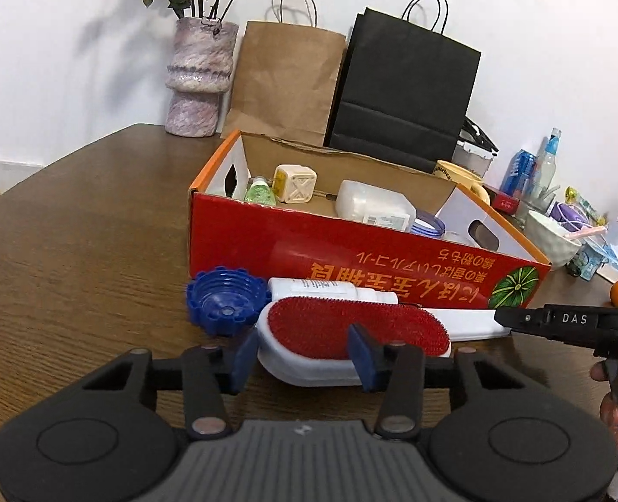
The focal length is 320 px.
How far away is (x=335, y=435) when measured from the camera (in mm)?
56

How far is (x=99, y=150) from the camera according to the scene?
43.3 cm

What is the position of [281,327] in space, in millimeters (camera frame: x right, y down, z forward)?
(-14, 39, 160)

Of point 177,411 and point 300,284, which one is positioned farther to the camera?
point 300,284

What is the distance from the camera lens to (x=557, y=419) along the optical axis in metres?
0.05

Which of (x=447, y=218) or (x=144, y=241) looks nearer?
(x=144, y=241)

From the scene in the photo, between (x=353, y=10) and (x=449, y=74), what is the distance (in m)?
0.25

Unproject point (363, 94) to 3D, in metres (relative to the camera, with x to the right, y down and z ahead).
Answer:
(0.104, -0.294, 0.551)

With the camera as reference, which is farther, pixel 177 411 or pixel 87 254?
pixel 87 254

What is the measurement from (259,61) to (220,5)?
6.98 inches

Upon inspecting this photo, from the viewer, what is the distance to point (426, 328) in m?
0.19

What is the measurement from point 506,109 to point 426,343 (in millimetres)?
758

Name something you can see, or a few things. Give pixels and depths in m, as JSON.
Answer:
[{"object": "red cardboard box", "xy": [350, 257], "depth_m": 0.226}, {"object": "small white bottle", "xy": [332, 290], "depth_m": 0.218}, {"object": "lint brush", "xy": [337, 331], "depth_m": 0.167}, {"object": "blue ribbed cap", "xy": [224, 305], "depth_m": 0.190}, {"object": "vase", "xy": [198, 76], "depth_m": 0.511}]

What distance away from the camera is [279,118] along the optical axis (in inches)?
23.60

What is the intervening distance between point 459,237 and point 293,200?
21.8 cm

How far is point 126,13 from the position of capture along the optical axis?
1.675ft

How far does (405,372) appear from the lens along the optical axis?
85 millimetres

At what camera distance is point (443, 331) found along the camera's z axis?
19.3 cm
